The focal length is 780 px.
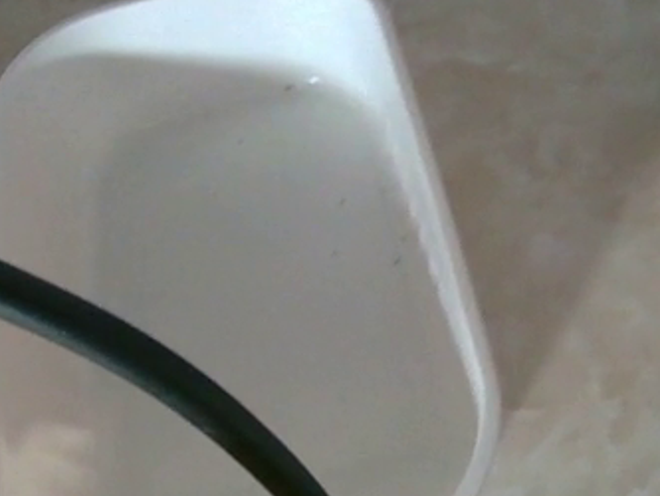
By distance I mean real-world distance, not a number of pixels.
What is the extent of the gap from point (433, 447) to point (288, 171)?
0.460 ft

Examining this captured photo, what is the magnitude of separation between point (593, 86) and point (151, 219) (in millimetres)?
207

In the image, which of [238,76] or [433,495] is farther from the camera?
[238,76]

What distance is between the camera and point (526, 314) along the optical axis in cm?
30.2

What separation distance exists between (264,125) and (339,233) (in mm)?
70

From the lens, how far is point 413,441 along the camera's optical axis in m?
0.283

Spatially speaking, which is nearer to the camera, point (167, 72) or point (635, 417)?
point (635, 417)

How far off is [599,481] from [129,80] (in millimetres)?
260

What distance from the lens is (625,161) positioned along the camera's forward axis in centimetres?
33.0

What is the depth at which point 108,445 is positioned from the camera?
0.304 meters

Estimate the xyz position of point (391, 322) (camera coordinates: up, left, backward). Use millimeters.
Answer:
(-30, -24, -308)

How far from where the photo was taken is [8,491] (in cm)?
24.2

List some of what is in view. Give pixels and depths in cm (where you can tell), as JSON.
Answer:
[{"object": "black cable", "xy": [96, 336]}, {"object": "white bin", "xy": [234, 332], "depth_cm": 31.8}]

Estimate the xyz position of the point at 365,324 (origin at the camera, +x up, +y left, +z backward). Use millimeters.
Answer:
(-31, -14, -310)

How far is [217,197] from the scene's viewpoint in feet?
1.156

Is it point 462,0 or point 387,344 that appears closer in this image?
point 387,344

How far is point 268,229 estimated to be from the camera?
340 mm

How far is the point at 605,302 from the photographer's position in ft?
0.981
